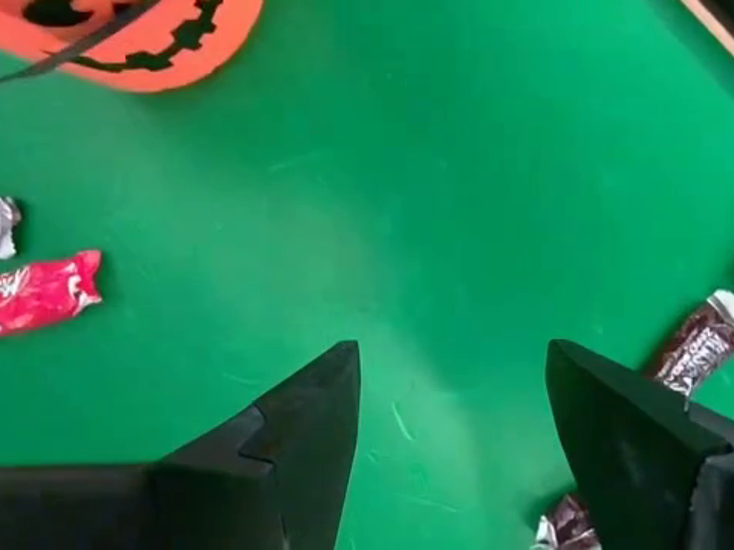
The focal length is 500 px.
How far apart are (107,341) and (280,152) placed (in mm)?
129

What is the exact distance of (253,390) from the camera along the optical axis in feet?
0.808

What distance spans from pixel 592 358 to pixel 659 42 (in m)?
0.199

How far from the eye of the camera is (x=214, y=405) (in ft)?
0.819

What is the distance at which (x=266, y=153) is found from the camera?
248mm

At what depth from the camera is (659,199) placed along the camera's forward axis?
0.215 meters

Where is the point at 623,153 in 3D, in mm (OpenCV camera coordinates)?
(119, -56, 218)

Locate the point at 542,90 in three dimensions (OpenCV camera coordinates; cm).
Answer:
(8.2, -8.7, 22.6)

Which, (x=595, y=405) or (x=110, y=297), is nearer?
(x=595, y=405)

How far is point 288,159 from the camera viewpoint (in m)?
0.246

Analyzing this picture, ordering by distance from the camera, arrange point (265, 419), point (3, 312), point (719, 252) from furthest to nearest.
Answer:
point (3, 312), point (719, 252), point (265, 419)

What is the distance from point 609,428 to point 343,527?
7.62 inches

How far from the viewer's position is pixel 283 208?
0.246 meters

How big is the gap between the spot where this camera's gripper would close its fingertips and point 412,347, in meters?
0.126

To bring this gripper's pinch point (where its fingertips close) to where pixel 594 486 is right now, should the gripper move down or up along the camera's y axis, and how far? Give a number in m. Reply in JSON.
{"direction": "down", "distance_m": 0.018}

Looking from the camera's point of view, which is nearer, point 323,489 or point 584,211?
point 323,489

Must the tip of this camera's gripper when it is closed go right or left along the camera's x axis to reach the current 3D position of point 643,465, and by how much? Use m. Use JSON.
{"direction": "right", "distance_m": 0.018}

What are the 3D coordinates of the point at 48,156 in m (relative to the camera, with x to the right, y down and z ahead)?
(-0.162, -0.061, 0.269)

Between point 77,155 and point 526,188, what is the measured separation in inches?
8.91

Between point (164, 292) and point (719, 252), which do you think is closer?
point (719, 252)

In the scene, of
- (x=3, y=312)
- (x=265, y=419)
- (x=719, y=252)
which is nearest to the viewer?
(x=265, y=419)

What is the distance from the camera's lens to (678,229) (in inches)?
8.37

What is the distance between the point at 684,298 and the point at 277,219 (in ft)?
0.637

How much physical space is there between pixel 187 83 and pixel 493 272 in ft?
0.542

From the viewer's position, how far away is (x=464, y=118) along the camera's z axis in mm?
232

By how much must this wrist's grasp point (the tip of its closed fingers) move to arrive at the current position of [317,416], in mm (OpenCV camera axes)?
(-29, 2, -34)

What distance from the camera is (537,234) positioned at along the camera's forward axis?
0.735 feet
